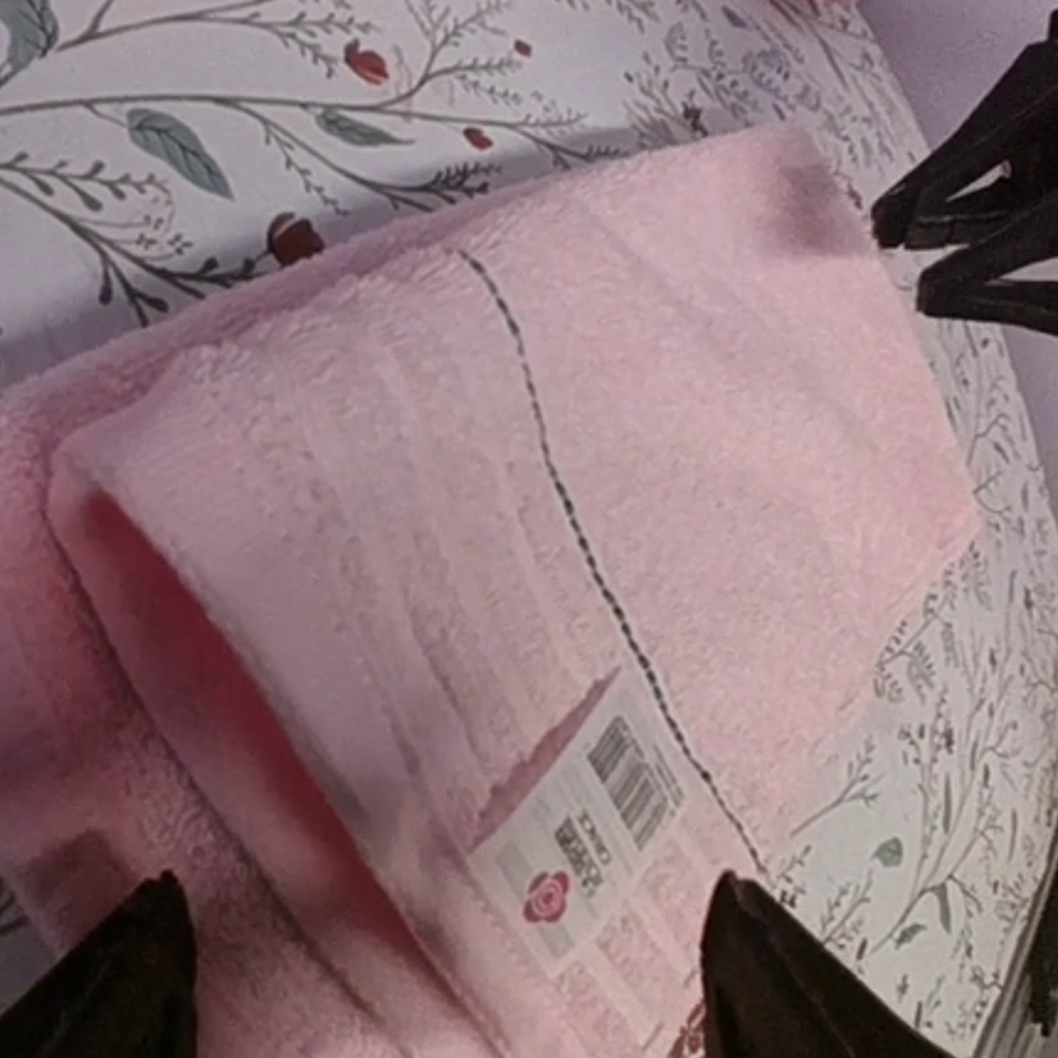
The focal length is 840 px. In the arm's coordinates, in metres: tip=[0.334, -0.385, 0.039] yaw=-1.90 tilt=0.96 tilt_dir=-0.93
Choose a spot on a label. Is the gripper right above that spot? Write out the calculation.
Label: pixel (565, 857)
Spot straight below the gripper: (403, 912)
Error right in the image ≈ 0.033 m
Error up in the image ≈ 0.005 m
Image right, in the arm's axes = (cos(yaw), sin(yaw)) = (cos(-1.90), sin(-1.90)) = (-0.323, -0.946)
Image up, in the arm's axes = (-sin(yaw), cos(yaw)) = (0.946, -0.323)
Move = error right × image right + error up × image up = 0.033 × (-0.323, -0.946) + 0.005 × (0.946, -0.323) = (-0.006, -0.033) m
Target = tip + move = (0.334, -0.385) + (-0.006, -0.033) = (0.328, -0.418) m
Distance to move = √((-0.006)² + (-0.033)²) = 0.034 m
Lined up (within 0.02 m)? 0.034 ≥ 0.02, so no
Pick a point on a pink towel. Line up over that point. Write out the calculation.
Pink towel: pixel (583, 496)
Spot straight below the gripper: (403, 912)
Error right in the image ≈ 0.038 m
Error up in the image ≈ 0.065 m
Image right, in the arm's axes = (cos(yaw), sin(yaw)) = (cos(-1.90), sin(-1.90)) = (-0.323, -0.946)
Image up, in the arm's axes = (-sin(yaw), cos(yaw)) = (0.946, -0.323)
Move = error right × image right + error up × image up = 0.038 × (-0.323, -0.946) + 0.065 × (0.946, -0.323) = (0.049, -0.057) m
Target = tip + move = (0.334, -0.385) + (0.049, -0.057) = (0.383, -0.442) m
Distance to move = √(0.049² + (-0.057)²) = 0.075 m
Lined up already (within 0.02 m)? 0.075 ≥ 0.02, so no
